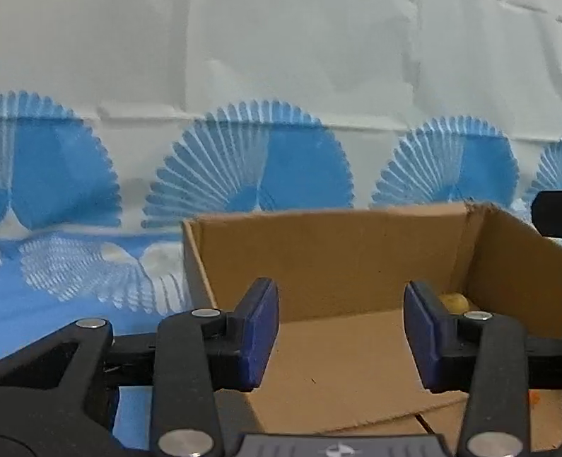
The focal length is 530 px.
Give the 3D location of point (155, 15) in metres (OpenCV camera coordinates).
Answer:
(-0.150, -0.238, 0.558)

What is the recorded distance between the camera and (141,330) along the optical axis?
456 millimetres

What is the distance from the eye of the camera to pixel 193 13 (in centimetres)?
57.2

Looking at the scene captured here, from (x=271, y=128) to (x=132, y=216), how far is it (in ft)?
0.65

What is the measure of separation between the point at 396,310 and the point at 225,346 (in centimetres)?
39.8

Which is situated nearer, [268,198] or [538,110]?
[268,198]

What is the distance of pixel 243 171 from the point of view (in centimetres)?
63.2

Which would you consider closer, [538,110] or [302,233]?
[302,233]

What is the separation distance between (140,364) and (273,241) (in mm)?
325

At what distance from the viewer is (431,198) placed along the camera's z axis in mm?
742

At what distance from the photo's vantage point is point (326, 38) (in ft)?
2.10

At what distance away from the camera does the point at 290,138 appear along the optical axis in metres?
0.64

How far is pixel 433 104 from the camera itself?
0.71m

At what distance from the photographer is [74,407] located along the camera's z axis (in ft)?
0.23

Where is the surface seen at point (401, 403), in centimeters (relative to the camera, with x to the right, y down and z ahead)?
(8.6, 13.1, 36.7)

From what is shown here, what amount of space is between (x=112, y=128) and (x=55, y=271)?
171 millimetres

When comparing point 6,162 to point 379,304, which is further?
point 6,162

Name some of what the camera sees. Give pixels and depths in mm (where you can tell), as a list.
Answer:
- small yellow fruit (454,300)
- open cardboard box (331,250): 440 mm
